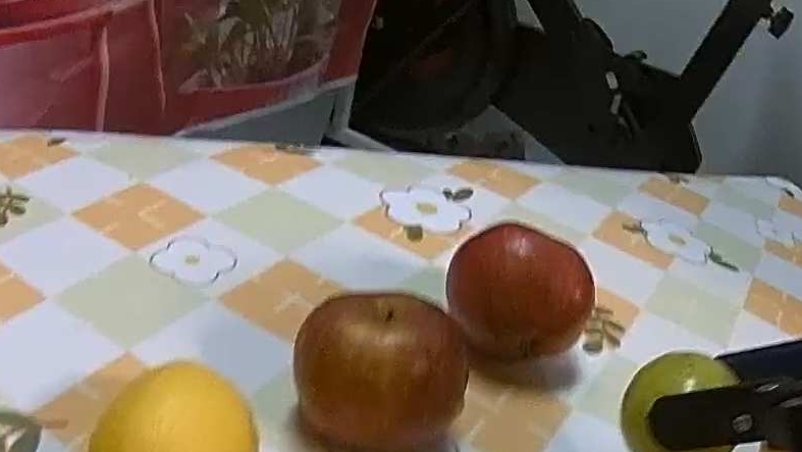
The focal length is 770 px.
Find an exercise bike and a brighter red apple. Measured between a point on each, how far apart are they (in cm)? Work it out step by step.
Exercise bike: pixel (440, 49), depth ≈ 138.1 cm
Brighter red apple: pixel (520, 289), depth ≈ 33.2 cm
Gap across the image ≈ 52.1 cm
Depth gap = 138.1 - 33.2 = 104.9 cm
Straight-line distance = sqrt(gap across the image^2 + depth gap^2) = sqrt(52.1^2 + 104.9^2) = 117.1 cm
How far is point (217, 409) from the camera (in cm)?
24.0
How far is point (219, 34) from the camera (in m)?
1.06
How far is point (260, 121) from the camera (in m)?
1.24
